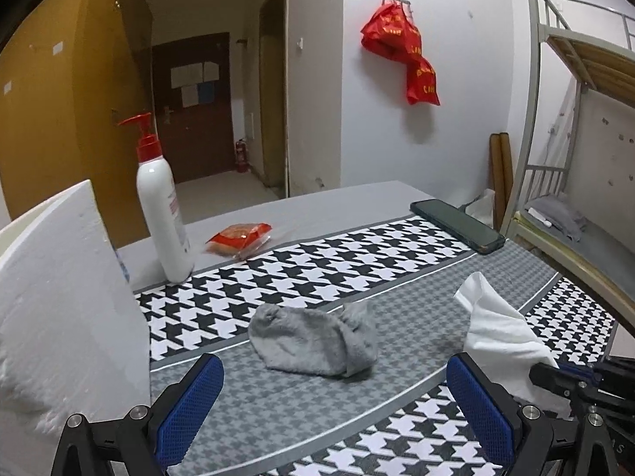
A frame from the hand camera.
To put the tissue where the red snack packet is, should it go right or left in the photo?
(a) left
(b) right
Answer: a
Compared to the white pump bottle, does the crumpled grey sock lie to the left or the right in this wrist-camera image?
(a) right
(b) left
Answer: a
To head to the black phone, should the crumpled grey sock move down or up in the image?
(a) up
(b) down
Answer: a
